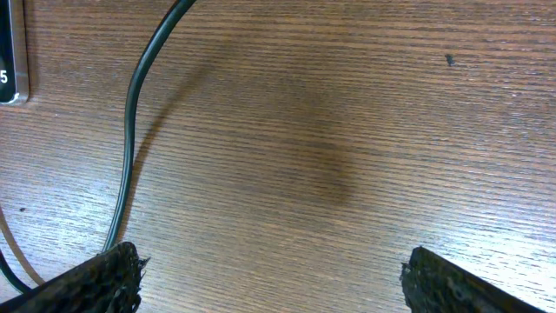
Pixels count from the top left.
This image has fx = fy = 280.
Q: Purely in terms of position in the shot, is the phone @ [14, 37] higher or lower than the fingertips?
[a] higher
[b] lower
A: a
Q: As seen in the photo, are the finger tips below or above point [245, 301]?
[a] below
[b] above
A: b
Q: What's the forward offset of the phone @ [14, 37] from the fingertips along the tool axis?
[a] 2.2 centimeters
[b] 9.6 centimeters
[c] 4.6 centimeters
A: b
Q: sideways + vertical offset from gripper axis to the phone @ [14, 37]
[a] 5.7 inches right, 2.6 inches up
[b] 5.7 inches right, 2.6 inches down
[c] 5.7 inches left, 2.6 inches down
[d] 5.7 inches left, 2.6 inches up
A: d
